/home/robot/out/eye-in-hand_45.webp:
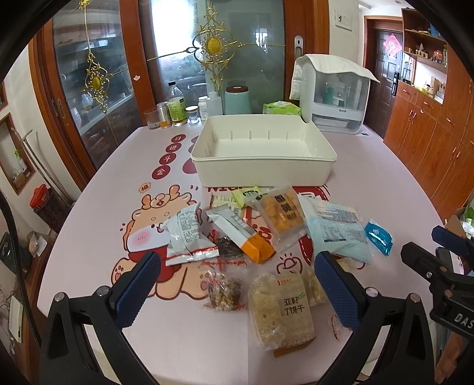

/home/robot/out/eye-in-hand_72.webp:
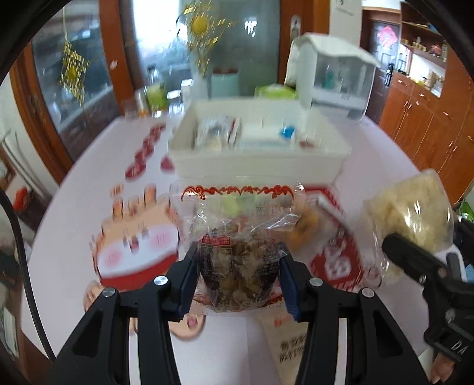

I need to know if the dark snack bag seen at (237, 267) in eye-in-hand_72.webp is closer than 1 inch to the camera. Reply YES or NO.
NO.
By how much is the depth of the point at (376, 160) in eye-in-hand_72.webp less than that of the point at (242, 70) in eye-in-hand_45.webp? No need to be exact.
9 inches.
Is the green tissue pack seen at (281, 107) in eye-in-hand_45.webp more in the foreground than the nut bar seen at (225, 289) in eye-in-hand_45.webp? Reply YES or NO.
NO.
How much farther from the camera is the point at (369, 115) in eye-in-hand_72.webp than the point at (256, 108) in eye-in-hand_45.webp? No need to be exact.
55 inches.
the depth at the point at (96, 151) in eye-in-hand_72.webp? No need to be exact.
Roughly 18 inches.
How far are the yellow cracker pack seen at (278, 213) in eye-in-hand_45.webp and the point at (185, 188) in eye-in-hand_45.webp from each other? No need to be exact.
Roughly 9 inches.
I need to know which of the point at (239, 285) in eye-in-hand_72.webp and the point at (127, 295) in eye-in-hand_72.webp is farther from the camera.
The point at (239, 285) in eye-in-hand_72.webp.
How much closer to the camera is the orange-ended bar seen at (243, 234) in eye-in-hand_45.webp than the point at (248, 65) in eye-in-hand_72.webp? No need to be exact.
11 inches.
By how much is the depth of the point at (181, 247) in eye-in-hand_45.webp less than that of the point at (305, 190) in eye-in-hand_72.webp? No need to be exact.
2 inches.
